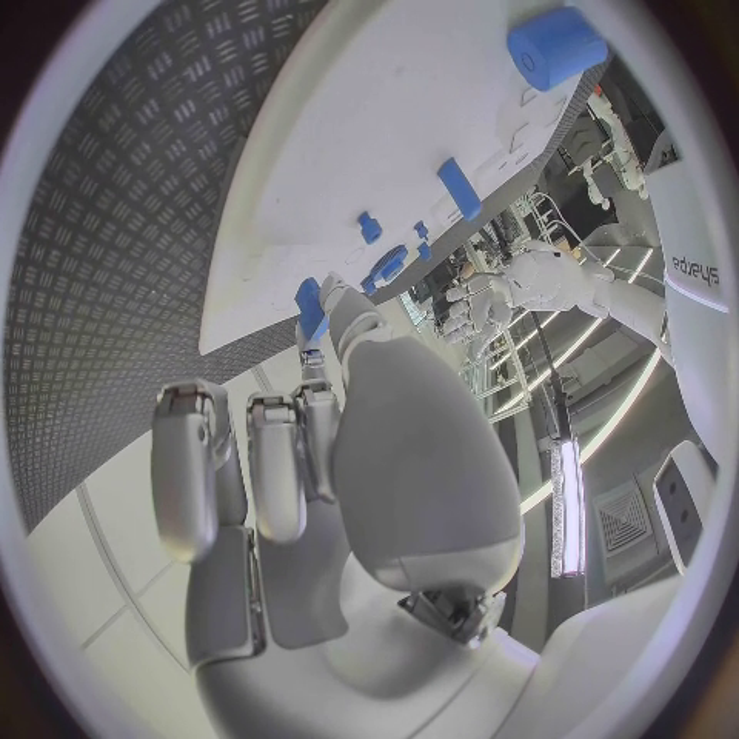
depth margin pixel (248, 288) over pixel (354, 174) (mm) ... 47
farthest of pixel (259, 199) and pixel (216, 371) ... pixel (216, 371)
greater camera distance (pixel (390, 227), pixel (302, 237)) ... pixel (390, 227)
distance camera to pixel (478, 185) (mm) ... 204
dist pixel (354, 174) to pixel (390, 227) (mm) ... 124
